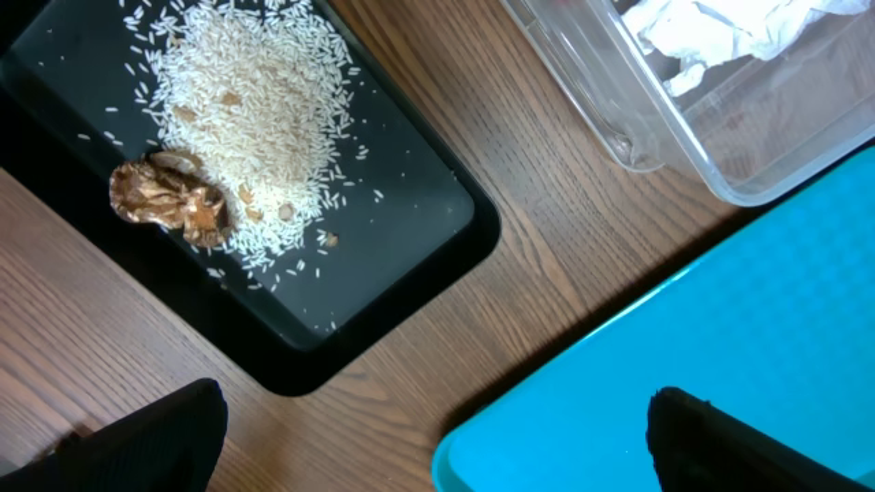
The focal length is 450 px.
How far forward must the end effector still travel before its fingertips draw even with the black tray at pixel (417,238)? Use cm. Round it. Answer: roughly 20 cm
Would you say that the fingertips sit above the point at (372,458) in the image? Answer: yes
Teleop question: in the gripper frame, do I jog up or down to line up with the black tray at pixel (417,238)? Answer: down
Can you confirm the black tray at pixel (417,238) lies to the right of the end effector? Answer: no
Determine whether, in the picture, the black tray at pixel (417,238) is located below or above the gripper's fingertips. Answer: above
